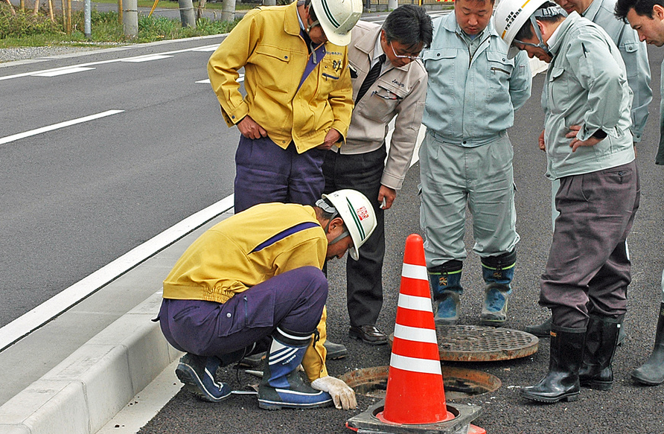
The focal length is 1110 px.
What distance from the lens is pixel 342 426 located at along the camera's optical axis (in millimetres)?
4489

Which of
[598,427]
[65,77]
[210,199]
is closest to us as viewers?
[598,427]

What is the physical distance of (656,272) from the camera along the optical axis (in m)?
6.74

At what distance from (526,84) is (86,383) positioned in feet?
9.12

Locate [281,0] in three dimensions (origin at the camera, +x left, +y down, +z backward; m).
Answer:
(2.16, -9.31, -47.55)

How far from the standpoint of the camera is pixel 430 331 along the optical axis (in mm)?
4487

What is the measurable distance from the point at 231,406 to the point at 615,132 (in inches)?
78.8

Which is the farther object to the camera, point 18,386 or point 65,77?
point 65,77

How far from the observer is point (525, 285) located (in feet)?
21.3

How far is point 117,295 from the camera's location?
6177mm

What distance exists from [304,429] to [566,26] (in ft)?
6.54

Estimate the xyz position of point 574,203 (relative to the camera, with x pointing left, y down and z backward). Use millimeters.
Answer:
(-1049, -56, -4752)

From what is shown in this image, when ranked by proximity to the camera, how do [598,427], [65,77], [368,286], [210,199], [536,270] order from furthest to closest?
[65,77] > [210,199] > [536,270] > [368,286] > [598,427]

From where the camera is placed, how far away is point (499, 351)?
16.8 ft

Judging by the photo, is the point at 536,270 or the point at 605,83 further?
the point at 536,270

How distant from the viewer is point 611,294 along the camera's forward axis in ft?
16.1

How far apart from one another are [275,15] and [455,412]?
204 centimetres

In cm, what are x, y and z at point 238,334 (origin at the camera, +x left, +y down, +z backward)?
(37, 47, -457)

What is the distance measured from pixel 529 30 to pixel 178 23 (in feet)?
94.3

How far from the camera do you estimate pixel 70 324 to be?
18.6 ft

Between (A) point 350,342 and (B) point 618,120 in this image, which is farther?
(A) point 350,342

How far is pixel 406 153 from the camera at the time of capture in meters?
5.58

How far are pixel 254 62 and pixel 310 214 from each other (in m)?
1.03
